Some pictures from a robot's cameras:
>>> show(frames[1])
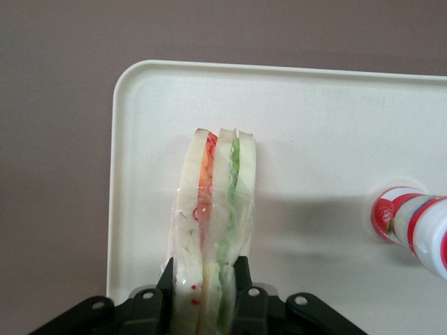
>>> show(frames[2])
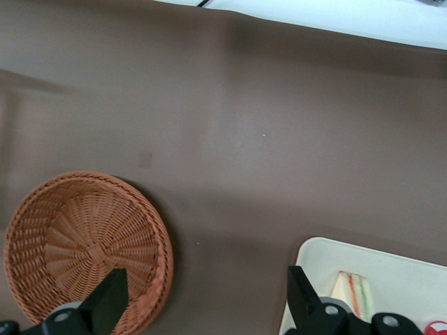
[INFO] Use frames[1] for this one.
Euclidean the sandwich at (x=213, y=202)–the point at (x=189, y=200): 13 millimetres
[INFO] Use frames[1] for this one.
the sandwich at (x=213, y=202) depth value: 143 millimetres
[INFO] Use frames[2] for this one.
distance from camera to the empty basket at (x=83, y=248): 494 millimetres
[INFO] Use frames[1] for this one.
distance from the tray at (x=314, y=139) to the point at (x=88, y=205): 216 millimetres
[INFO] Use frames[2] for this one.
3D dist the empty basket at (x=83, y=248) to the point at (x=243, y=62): 441 millimetres
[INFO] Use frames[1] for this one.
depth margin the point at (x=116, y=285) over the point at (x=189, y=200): 105 millimetres
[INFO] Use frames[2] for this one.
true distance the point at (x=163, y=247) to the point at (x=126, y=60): 340 millimetres
